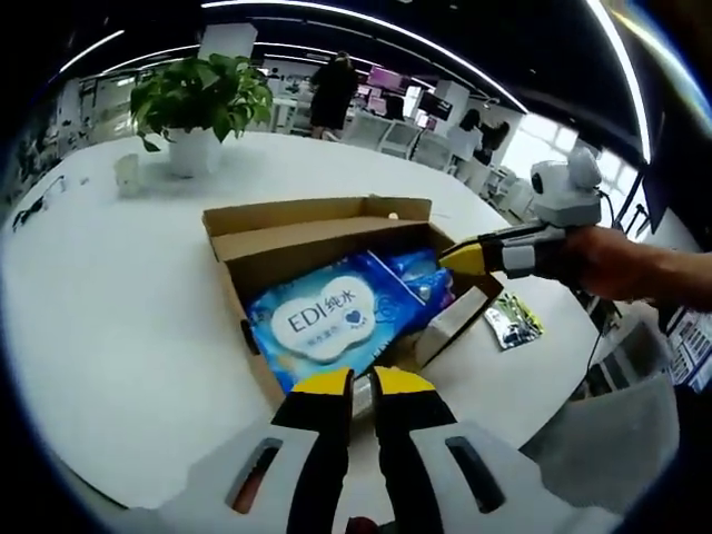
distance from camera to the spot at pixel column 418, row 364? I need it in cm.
I'd estimate 25.1 cm.
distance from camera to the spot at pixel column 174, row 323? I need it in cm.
I'd estimate 19.0 cm.
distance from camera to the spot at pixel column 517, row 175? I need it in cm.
I'd estimate 434.1 cm.
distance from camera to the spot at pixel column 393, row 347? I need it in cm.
I'd estimate 25.7 cm.
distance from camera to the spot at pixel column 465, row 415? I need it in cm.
I'd estimate 21.4 cm.
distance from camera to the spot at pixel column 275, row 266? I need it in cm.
I'd estimate 21.3 cm.
